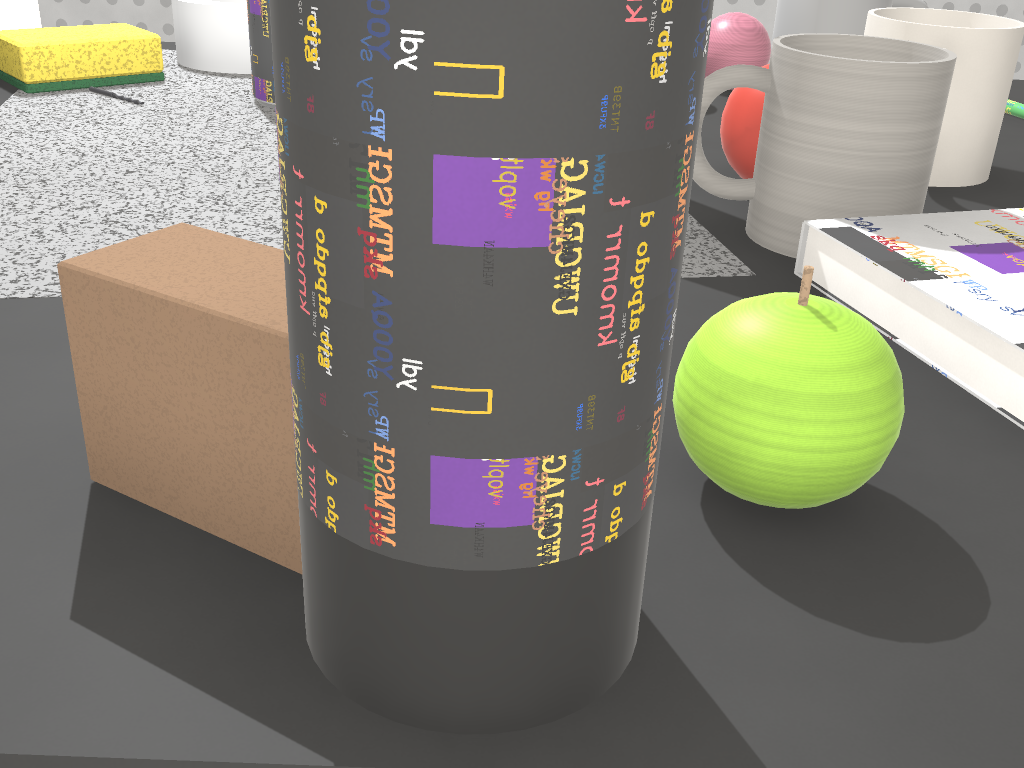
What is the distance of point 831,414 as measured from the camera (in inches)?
10.19

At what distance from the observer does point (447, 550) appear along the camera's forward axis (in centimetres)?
19.2

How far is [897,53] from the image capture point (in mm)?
492

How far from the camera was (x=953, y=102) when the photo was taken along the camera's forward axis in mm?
575

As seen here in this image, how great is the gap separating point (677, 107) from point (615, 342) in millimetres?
40

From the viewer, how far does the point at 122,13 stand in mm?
1141

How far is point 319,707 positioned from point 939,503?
0.18 meters

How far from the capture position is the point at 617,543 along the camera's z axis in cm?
20.6

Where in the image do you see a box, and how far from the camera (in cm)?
[189, 381], 25.0 cm

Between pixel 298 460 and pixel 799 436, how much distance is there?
123 mm

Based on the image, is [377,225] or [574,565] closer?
[377,225]

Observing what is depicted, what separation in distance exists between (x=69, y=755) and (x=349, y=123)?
0.431ft

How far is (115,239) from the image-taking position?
1.514 feet

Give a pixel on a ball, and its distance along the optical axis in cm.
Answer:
[737,42], 78.5 cm

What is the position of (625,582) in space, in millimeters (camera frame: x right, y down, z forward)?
(23, 40, 215)

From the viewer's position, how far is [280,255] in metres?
0.27

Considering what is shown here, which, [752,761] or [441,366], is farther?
[752,761]

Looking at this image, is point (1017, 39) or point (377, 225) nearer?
point (377, 225)

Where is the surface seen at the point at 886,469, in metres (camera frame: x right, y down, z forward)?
(0.110, 0.025, 0.312)
